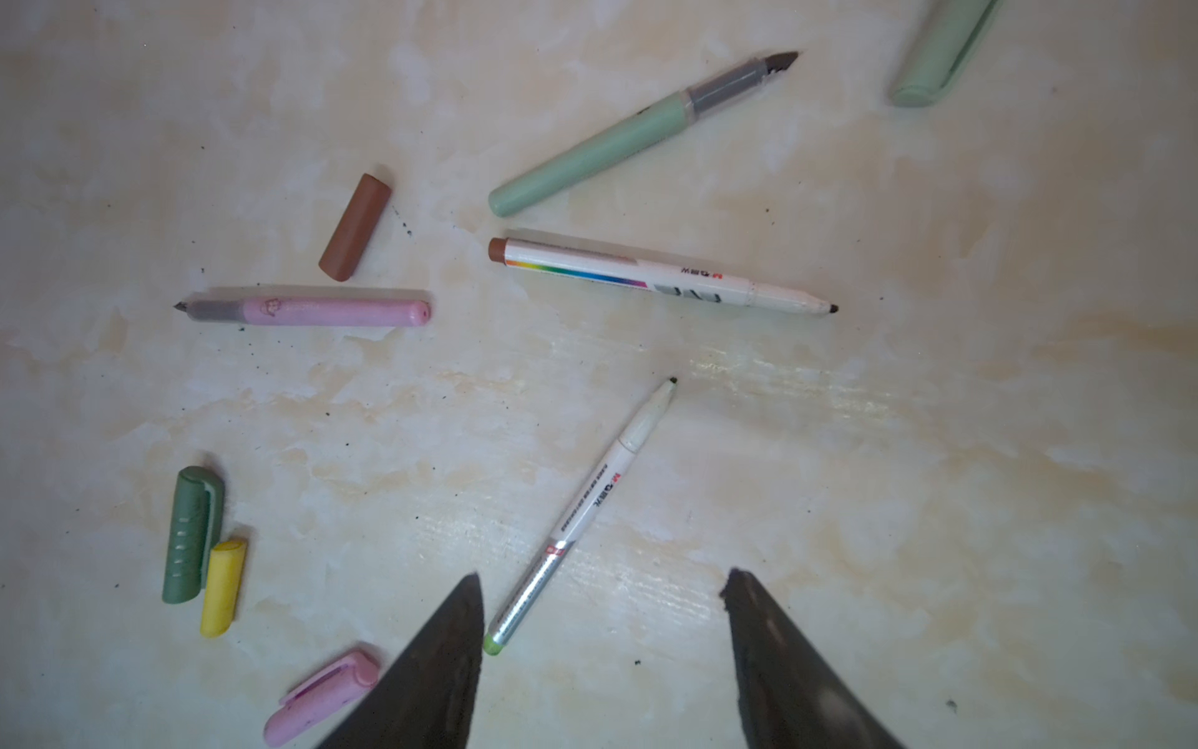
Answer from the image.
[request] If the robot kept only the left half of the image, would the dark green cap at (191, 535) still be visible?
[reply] Yes.
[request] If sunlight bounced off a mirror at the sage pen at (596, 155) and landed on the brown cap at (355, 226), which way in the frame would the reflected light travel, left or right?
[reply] Left.
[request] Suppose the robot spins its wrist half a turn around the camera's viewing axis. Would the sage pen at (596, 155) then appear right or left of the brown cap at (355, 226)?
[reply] Left.
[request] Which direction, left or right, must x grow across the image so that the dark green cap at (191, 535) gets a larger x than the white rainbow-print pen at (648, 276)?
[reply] Left.
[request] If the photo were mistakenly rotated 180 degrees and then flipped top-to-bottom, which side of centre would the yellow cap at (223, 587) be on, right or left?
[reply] Right.
